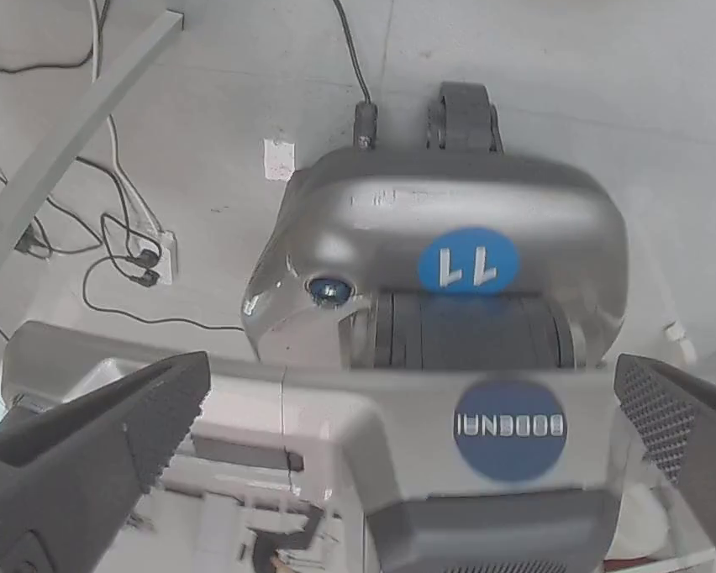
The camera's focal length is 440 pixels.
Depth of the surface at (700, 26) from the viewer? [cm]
38.1 centimetres.
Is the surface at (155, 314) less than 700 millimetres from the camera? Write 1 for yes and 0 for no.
0
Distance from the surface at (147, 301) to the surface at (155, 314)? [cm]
6.9 centimetres.
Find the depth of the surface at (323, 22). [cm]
45.3 centimetres.
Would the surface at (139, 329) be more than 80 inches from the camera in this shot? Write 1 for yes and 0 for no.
0
